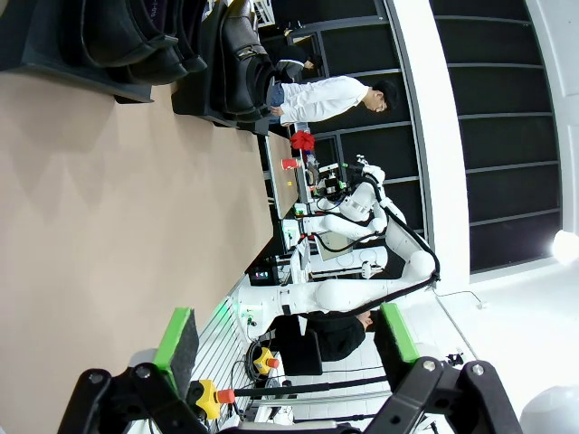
- Which one is farther, camera-wise: the surface at (446, 146) or the shoes at (136, 32)?
(A) the surface at (446, 146)
(B) the shoes at (136, 32)
- A
- Please report the distance between the lens and the surface at (386, 183).
(A) 16.3 feet
(B) 29.2 feet
(C) 9.1 feet
- A
- Now find how far the surface at (446, 146) is from the shoes at (136, 32).
(A) 31.2 feet
(B) 15.7 feet
- B
- Tell me the distance from the viewpoint to the surface at (469, 259).
(A) 8.9 feet
(B) 15.0 feet
- B
- How far off is the surface at (34, 413) from whoever took this picture?
(A) 0.6 feet
(B) 1.2 feet
- A
- Of the surface at (76, 348) and the surface at (414, 200), which one is farther from the camera?
(A) the surface at (76, 348)
(B) the surface at (414, 200)
- B
- Camera-to-surface at (265, 221) range?
(A) 2.3 feet
(B) 4.0 feet
(C) 6.9 feet
(D) 1.3 feet
- B
